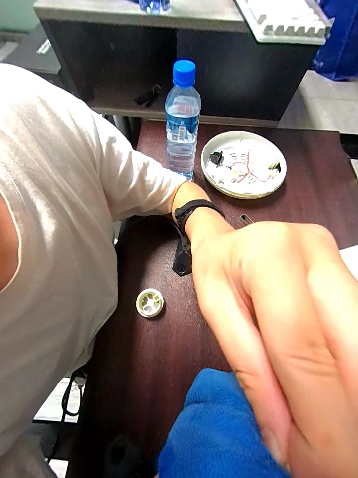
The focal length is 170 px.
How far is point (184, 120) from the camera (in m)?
0.302
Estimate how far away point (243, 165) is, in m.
0.418
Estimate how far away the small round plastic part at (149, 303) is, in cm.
31.6
